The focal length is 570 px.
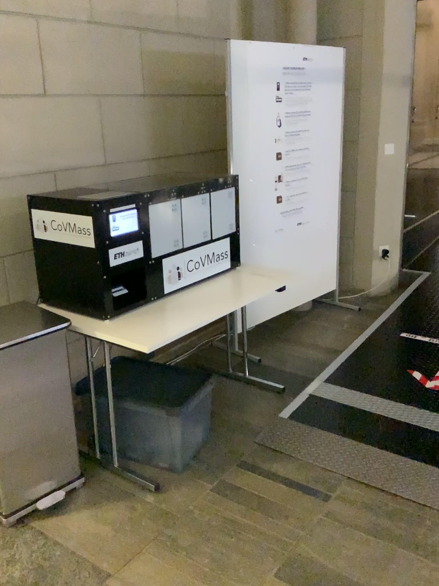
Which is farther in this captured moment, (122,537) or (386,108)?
(386,108)

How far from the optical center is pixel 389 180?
177 inches

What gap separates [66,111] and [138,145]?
60cm

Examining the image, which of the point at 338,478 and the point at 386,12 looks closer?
the point at 338,478

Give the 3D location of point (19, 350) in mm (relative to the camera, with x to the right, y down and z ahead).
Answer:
(-759, 219, 2138)

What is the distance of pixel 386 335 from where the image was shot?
383 cm

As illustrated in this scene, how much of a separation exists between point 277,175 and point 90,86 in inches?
51.2

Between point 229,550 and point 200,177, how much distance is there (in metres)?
2.49

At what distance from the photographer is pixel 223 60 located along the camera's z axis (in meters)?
4.11

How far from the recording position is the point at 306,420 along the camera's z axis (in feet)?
9.62

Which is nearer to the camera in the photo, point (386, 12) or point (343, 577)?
point (343, 577)

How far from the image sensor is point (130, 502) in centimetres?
238

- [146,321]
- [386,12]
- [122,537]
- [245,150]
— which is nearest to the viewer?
[122,537]

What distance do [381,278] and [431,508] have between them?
2.69 m

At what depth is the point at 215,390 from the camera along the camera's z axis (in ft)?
10.8

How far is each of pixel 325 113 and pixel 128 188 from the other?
1.62m

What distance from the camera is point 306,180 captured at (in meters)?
4.02

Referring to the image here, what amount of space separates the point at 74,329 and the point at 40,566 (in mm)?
885

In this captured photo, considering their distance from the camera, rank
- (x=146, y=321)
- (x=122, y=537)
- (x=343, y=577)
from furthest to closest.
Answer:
(x=146, y=321) → (x=122, y=537) → (x=343, y=577)

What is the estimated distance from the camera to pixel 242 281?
294 centimetres

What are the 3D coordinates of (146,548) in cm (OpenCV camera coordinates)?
(-27, 94, 213)

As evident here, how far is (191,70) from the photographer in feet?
12.8

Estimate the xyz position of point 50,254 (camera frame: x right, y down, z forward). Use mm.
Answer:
(-750, -169, 2502)
